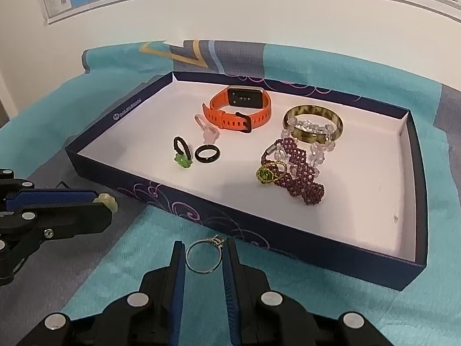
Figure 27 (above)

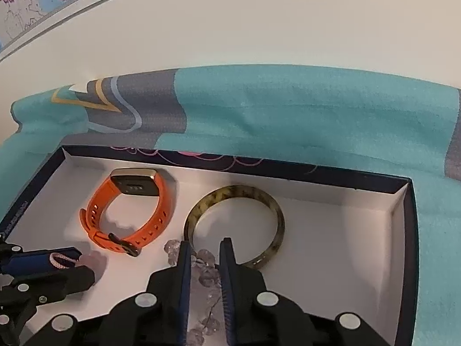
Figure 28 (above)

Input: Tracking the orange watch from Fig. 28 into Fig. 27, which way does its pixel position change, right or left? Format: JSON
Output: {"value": "right"}
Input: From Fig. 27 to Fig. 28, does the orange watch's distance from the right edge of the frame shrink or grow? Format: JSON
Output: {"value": "grow"}
